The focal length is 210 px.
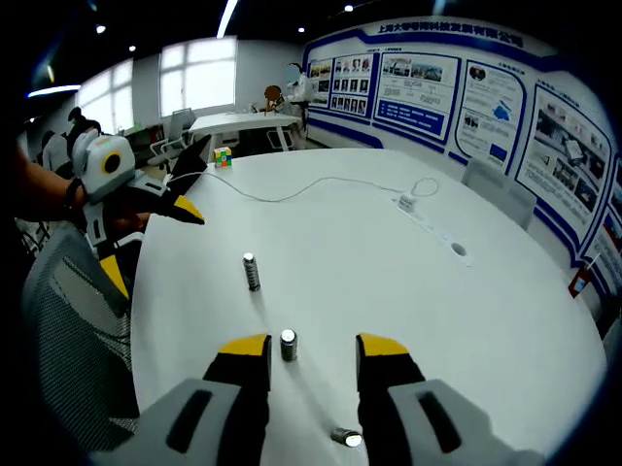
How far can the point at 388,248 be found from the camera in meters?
0.350

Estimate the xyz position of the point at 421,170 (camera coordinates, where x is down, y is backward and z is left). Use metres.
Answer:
(-0.305, -0.786, -0.473)

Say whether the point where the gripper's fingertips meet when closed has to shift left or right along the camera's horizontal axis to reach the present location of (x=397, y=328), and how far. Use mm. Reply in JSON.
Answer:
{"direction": "right", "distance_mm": 102}

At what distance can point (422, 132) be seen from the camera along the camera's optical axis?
1.845 meters

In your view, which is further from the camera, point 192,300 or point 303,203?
point 303,203

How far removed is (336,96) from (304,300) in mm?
3631

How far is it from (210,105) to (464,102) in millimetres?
4201

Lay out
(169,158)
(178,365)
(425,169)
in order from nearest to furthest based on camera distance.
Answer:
(178,365) → (425,169) → (169,158)

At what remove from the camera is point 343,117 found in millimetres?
2934

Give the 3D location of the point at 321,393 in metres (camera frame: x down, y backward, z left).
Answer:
(0.155, -0.163, -0.007)

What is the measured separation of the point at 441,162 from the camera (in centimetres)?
178.8

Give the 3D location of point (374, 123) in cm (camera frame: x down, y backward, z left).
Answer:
(-158.9, -241.9, -82.6)

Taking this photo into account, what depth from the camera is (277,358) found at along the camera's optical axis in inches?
7.48

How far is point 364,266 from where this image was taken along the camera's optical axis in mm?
310

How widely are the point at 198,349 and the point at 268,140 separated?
2.511 m

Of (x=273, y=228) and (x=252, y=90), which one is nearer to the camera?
(x=273, y=228)

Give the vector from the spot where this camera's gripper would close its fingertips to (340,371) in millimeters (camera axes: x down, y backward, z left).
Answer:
(79, -58, -24)

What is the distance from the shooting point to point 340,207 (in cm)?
44.3

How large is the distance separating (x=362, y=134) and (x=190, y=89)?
3396 mm

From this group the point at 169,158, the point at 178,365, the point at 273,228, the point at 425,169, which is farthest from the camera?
the point at 169,158

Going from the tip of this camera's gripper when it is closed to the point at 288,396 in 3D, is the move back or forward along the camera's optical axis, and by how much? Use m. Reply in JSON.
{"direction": "forward", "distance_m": 0.032}

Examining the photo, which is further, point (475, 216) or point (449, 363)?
point (475, 216)

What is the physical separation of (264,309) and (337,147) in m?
3.609

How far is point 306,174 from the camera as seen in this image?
0.577 meters

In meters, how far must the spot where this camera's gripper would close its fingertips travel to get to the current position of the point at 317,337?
0.103

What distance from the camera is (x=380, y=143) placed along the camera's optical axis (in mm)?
2475

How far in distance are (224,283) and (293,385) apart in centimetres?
16.2
